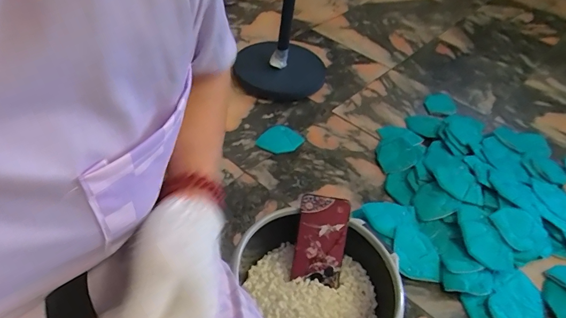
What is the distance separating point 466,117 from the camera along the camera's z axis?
4.012ft

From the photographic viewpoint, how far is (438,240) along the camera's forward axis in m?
0.884

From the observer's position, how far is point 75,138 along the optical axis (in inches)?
7.06

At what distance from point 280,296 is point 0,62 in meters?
0.509

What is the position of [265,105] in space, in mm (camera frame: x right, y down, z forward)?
(-59, -176, 1221)

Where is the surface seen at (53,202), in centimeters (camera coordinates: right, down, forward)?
(-11.9, 2.3, 18.2)

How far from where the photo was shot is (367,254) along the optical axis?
608 mm

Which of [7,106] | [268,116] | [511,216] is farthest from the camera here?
[268,116]

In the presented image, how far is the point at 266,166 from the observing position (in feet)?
3.383

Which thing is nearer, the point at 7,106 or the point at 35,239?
the point at 7,106

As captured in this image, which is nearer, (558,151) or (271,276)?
(271,276)

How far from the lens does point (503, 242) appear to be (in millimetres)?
899

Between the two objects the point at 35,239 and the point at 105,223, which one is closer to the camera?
the point at 35,239

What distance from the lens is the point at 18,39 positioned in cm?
15.6

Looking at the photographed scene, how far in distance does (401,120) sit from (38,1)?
1.187 meters

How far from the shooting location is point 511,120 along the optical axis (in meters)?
1.298

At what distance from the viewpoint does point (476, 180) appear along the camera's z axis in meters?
0.980

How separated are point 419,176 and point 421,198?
66 mm

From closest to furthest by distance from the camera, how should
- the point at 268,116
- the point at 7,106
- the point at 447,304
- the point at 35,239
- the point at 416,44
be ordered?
the point at 7,106 → the point at 35,239 → the point at 447,304 → the point at 268,116 → the point at 416,44

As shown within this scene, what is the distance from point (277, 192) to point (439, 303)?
0.443 meters

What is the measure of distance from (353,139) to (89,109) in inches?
40.08

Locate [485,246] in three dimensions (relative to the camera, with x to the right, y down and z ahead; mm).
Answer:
(468, 204, 889)

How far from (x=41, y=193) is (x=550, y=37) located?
6.728ft
